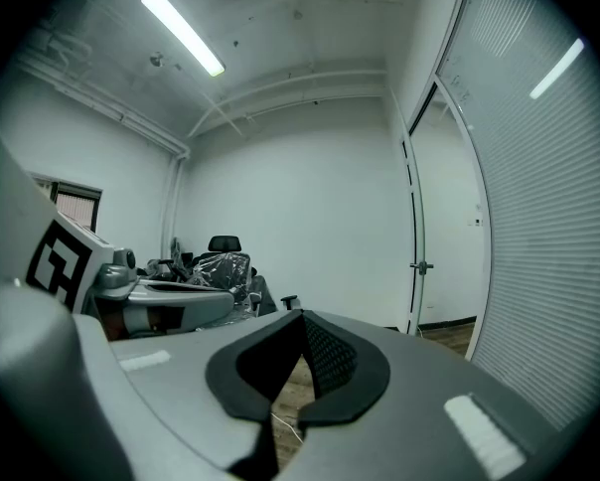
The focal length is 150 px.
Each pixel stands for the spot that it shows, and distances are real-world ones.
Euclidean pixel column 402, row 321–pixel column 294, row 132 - 2.80 m
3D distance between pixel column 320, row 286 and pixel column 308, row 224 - 0.74 m
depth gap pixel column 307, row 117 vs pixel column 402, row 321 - 0.55 m
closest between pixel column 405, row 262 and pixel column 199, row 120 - pixel column 405, row 262
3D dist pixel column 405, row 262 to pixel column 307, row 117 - 2.38 m
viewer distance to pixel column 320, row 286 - 1.67 m
